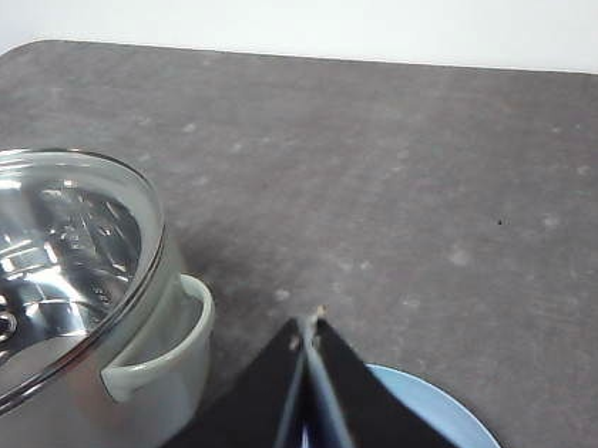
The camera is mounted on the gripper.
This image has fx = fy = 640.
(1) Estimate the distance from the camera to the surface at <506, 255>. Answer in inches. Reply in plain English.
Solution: About 20.0 inches.
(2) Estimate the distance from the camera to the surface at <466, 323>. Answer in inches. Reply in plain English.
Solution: About 18.1 inches.
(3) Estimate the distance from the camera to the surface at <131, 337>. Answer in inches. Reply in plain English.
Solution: About 12.9 inches.
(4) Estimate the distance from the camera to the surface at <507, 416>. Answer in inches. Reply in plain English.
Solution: About 15.8 inches.
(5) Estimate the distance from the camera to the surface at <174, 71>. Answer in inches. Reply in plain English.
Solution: About 34.2 inches.
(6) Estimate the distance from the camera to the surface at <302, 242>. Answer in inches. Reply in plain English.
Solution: About 21.8 inches.
